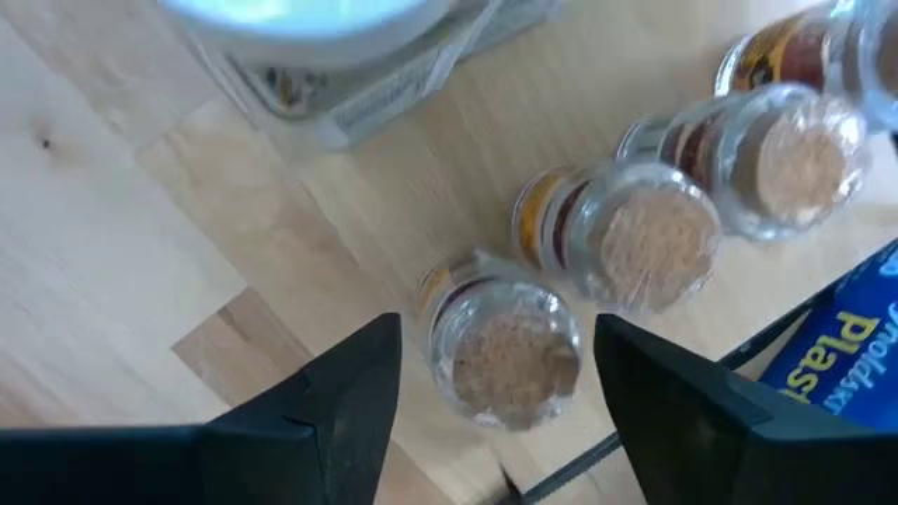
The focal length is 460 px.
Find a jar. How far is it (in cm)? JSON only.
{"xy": [622, 218], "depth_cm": 10.7}
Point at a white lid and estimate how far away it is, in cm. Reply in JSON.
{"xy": [316, 34], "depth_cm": 4.5}
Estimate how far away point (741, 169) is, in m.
0.107
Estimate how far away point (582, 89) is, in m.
0.156
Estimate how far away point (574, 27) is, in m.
0.153
